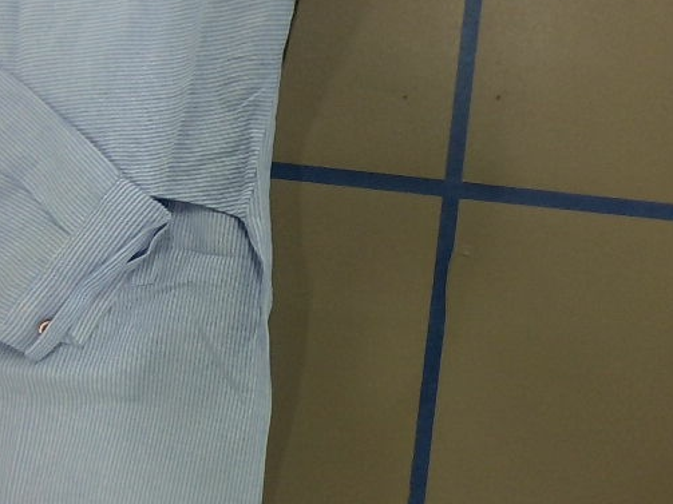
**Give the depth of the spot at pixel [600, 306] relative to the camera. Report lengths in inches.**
13.9 in

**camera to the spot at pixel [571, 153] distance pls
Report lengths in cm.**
35.9 cm

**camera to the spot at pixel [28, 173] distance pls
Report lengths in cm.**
37.6 cm

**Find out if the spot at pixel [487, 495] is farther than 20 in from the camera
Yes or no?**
no

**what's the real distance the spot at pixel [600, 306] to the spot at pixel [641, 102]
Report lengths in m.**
0.122 m

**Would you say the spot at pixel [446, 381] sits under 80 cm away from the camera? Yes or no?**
yes

